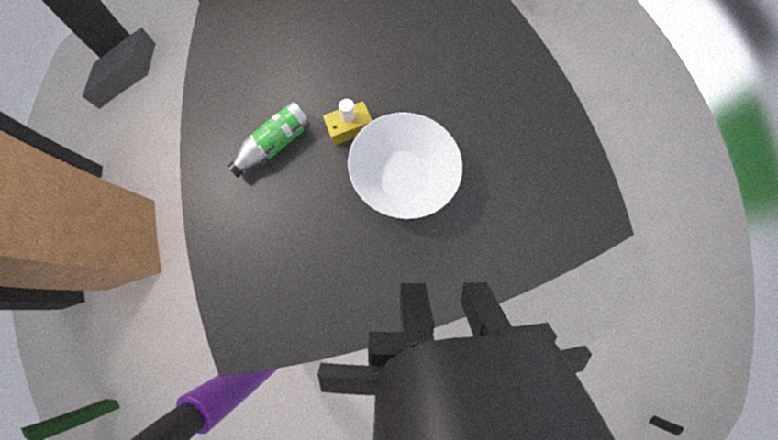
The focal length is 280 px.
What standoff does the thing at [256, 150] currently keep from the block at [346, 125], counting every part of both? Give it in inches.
1.1 inches
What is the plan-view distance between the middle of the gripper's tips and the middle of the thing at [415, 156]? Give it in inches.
6.9 inches
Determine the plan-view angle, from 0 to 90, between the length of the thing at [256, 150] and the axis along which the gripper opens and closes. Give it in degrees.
43°
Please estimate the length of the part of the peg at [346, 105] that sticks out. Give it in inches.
1.4 inches
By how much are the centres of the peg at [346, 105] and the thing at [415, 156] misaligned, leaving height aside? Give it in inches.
5.4 inches
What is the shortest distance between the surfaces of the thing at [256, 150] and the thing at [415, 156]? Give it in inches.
4.1 inches
